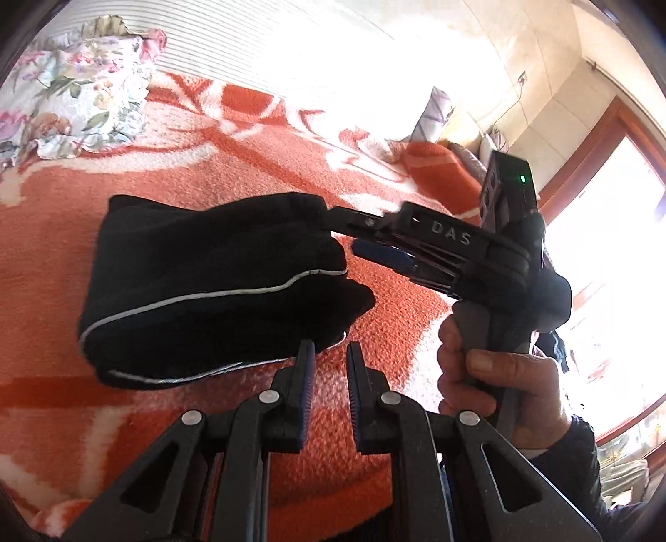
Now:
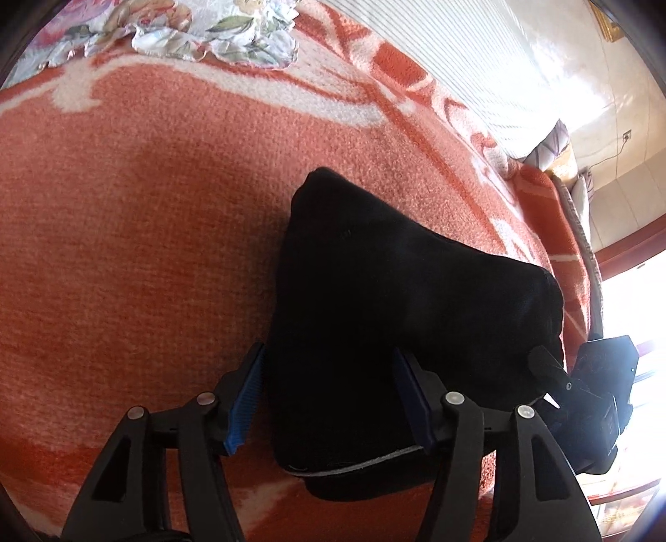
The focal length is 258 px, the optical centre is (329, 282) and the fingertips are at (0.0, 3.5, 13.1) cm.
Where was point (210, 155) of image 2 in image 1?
[79, 216]
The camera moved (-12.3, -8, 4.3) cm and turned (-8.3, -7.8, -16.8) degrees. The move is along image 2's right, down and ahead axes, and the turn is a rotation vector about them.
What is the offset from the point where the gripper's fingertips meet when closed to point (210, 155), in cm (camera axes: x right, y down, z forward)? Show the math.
In image 1: (79, 216)
Lens distortion: too large to triangulate
Depth ≈ 12.6 cm
Right of the camera ≈ -7.0 cm
Down from the camera ≈ -7.4 cm
From the fingertips = (right, down, depth) - fingertips = (-7.0, -7.4, 12.6) - (0.0, 3.5, 13.1) = (-7.0, -10.9, -0.5) cm
Would closing now pinch that exact spot? no
